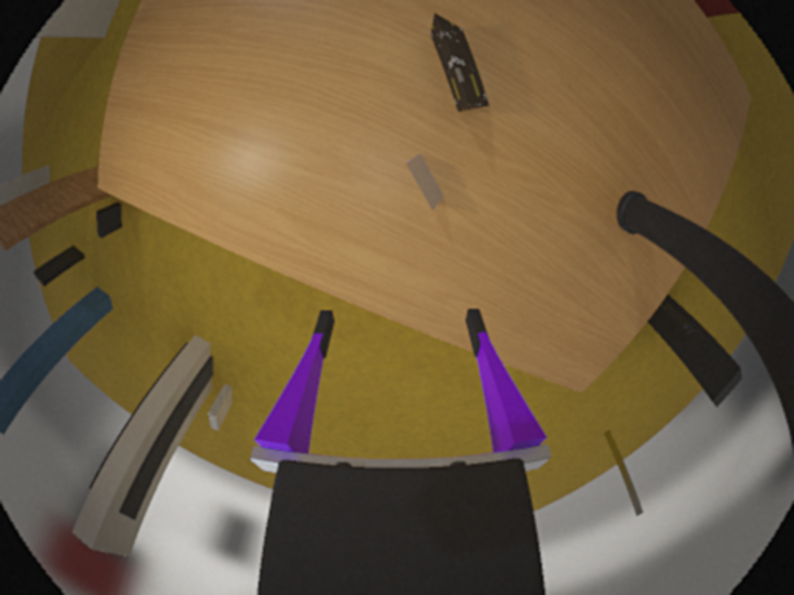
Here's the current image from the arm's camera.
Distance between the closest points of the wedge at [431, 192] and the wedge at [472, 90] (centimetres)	9.2 cm
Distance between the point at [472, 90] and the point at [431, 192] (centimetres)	16.8 cm
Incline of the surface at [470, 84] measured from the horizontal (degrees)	57 degrees
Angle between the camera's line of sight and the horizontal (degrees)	59 degrees
